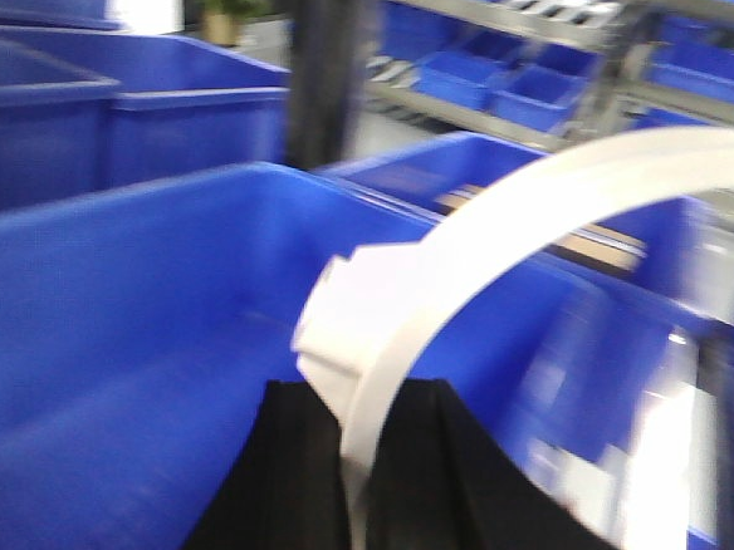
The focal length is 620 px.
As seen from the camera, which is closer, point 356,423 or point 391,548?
point 391,548

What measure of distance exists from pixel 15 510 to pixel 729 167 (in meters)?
0.428

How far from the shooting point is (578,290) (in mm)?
479

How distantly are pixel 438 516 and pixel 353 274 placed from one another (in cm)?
4.8

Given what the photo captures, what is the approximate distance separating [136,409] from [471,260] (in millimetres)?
434

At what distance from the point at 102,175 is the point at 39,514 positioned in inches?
16.34

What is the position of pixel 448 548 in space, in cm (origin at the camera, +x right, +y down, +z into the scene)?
(1.0, 3.5, 8.0)

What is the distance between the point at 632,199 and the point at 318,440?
64mm

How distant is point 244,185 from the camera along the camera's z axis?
561mm

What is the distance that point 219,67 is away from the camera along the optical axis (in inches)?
36.90

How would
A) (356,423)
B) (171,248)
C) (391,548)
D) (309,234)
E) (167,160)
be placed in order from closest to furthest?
(391,548) → (356,423) → (171,248) → (309,234) → (167,160)

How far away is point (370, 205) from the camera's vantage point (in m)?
0.544

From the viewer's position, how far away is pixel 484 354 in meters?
0.532

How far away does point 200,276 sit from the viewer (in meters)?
0.545

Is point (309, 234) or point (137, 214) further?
point (309, 234)

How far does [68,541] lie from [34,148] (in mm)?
397

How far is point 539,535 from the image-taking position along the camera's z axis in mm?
73

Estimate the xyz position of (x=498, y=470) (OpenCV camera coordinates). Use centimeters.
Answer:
(1.8, 2.7, 8.8)

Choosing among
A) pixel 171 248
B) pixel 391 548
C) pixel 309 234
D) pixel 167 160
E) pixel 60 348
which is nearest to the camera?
pixel 391 548

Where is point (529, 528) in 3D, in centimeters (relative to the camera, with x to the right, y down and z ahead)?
(1.9, 3.0, 7.5)

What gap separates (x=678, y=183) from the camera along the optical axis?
10.6cm

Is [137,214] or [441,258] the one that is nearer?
[441,258]

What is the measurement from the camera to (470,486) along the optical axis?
3.29 inches
